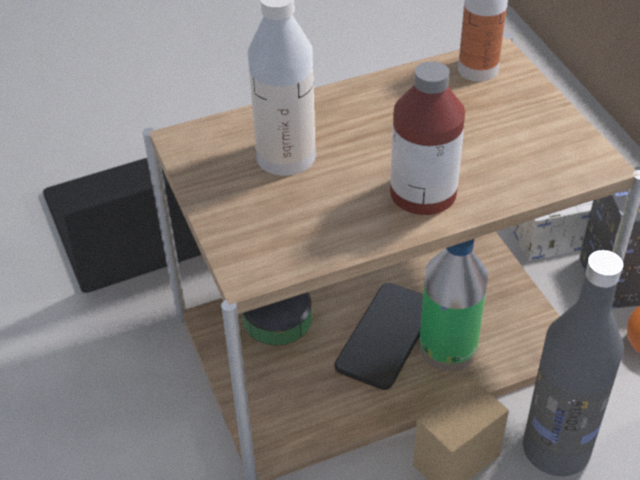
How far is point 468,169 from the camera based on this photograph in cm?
100.8

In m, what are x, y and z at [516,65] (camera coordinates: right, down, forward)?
(0.219, -0.195, 1.129)

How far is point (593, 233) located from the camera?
127.0 centimetres

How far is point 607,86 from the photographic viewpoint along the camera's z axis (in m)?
1.53

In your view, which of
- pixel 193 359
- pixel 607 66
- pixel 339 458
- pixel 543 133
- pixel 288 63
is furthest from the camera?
pixel 607 66

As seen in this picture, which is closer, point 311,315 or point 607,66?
point 311,315

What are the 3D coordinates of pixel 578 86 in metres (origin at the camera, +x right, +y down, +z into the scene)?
(0.408, -0.242, 1.596)

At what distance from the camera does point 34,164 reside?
4.888ft

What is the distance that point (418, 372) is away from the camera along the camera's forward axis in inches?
46.85

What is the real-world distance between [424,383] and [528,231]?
0.27 m

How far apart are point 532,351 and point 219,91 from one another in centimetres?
68.2

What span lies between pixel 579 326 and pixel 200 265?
556 mm

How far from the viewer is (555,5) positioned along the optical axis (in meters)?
1.61

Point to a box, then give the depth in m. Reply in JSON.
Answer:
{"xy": [460, 434], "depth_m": 1.042}

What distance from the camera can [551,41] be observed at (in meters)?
1.66

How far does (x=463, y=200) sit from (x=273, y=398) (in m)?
0.35

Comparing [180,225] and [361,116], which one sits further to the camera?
[180,225]

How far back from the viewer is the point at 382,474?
1.11 metres
